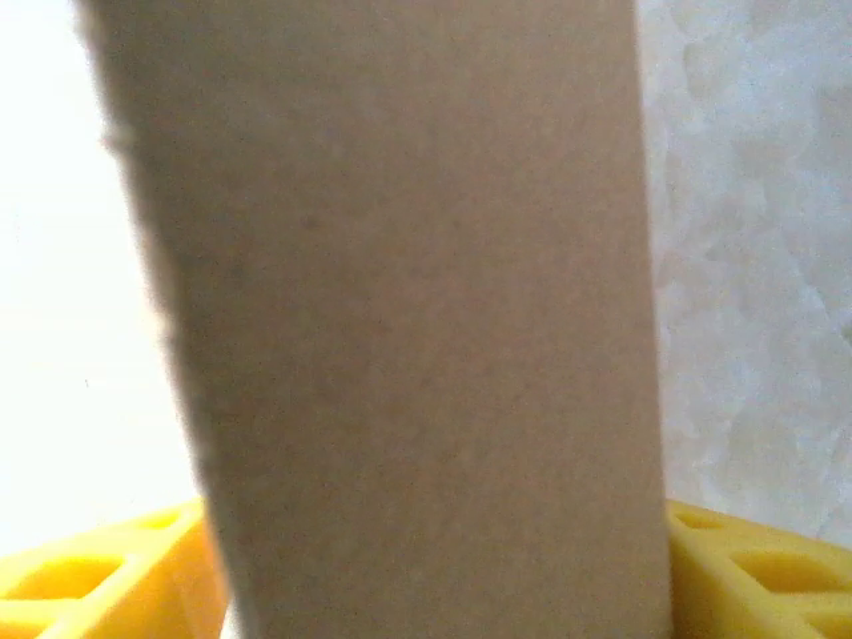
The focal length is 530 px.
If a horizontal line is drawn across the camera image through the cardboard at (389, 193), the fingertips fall below it.
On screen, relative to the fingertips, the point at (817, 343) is higher.
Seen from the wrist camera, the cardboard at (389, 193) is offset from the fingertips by 0.004 m to the left.
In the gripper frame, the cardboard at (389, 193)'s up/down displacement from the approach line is 0.062 m up.
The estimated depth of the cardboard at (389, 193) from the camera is 0.050 m.
